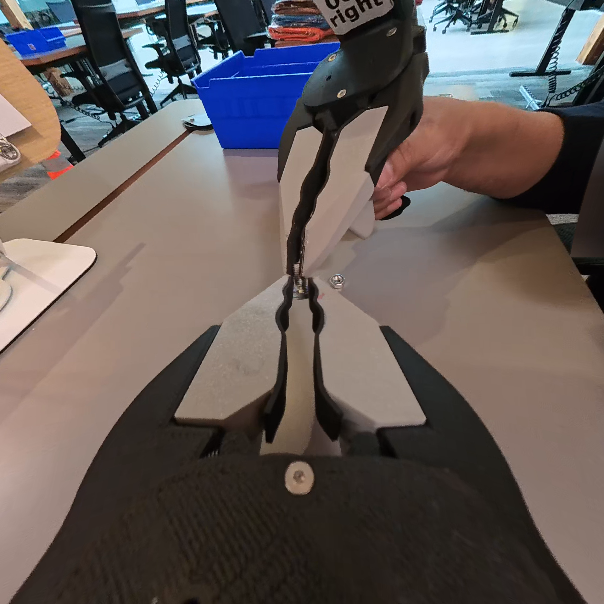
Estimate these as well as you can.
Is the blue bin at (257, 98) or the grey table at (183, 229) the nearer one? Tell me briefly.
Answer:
That's the grey table.
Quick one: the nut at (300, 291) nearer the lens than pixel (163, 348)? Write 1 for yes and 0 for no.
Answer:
1
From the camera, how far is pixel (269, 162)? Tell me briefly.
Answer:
Maybe 42.5 centimeters.
